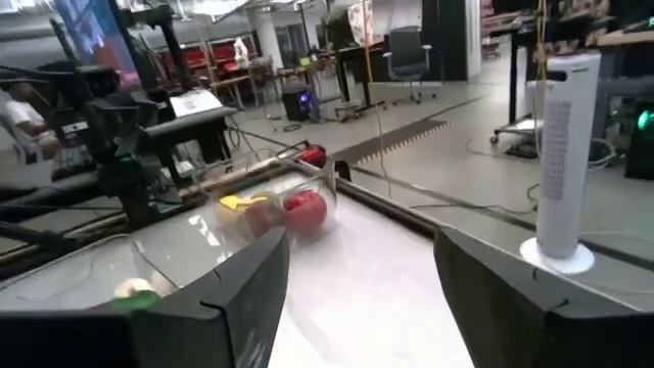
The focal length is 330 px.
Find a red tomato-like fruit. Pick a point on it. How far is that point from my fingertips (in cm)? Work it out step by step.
Where the fingertips would meet: pixel (361, 243), depth ≈ 10.9 cm
Red tomato-like fruit: pixel (305, 204), depth ≈ 50.3 cm
Ahead = object depth − fingertip depth = 50.3 − 10.9 = 39.4 cm
Right of the fingertips ≈ -4.7 cm
Down from the fingertips ≈ 0.8 cm
Straight-line distance = √(ahead² + right² + down²) = √(39.4² + (-4.7)² + 0.8²) = 39.7 cm
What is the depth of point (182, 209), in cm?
74.8
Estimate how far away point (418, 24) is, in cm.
499.3
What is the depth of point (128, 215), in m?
0.694
